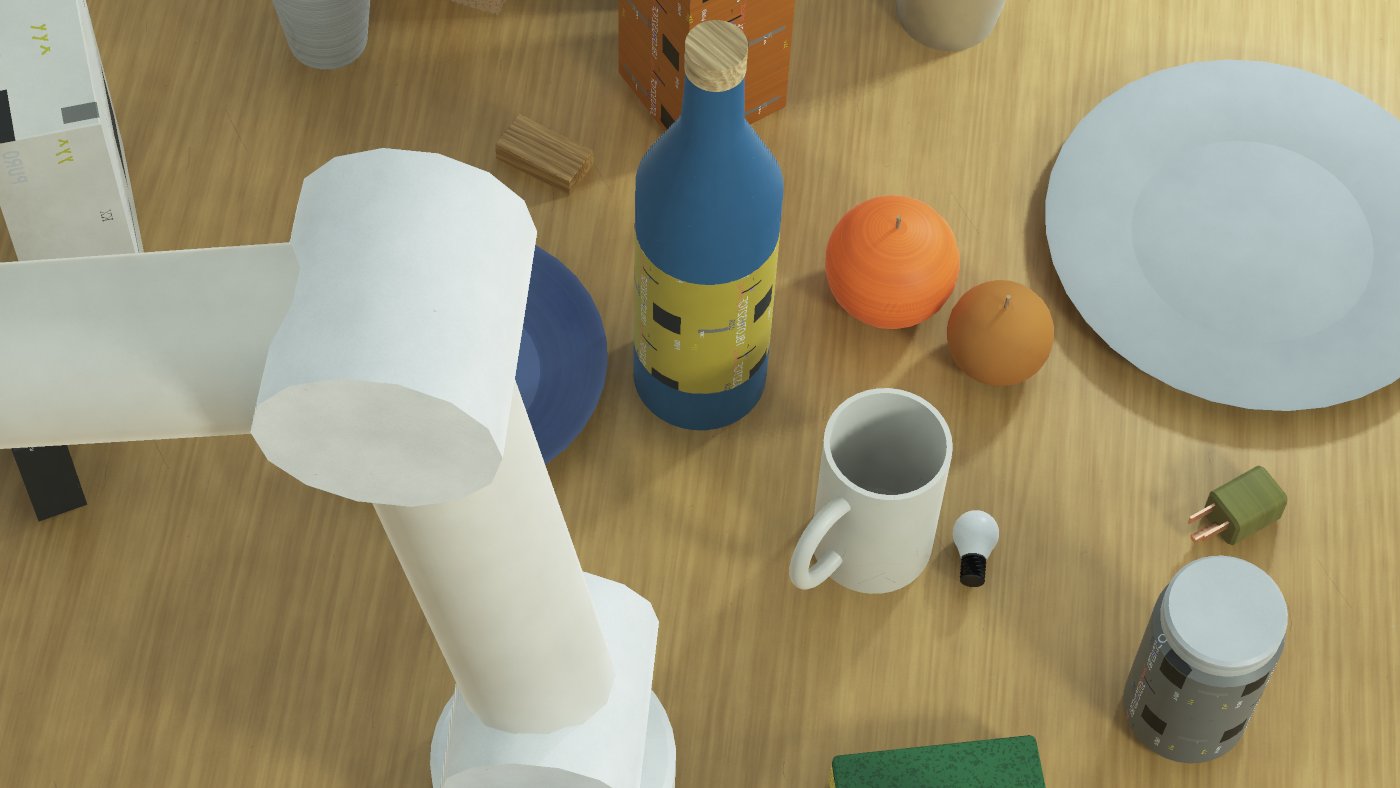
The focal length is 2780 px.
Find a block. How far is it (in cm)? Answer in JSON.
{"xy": [544, 154], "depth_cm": 163.7}
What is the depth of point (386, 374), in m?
1.015
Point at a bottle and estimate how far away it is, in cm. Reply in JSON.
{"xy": [706, 246], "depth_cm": 140.1}
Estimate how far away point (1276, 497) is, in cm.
151.9
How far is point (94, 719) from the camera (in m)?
1.461
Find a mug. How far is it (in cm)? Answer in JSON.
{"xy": [867, 523], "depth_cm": 144.4}
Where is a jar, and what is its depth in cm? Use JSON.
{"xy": [1205, 659], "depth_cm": 136.4}
